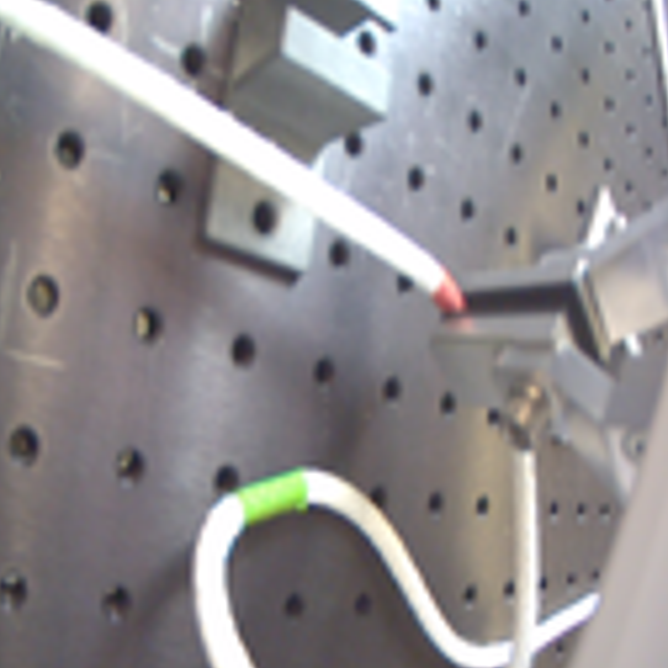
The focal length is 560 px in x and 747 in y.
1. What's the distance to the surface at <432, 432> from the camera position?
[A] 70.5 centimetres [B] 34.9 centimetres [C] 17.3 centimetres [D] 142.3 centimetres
[C] 17.3 centimetres
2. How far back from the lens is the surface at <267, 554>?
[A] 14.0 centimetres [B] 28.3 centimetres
[A] 14.0 centimetres
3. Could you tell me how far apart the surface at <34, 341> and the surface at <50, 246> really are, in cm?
1.6 centimetres.
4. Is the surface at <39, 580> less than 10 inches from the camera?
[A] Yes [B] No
[A] Yes
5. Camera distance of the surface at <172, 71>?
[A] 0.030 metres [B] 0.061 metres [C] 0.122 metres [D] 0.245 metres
[C] 0.122 metres
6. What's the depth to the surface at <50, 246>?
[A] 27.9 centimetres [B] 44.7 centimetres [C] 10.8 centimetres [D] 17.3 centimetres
[C] 10.8 centimetres
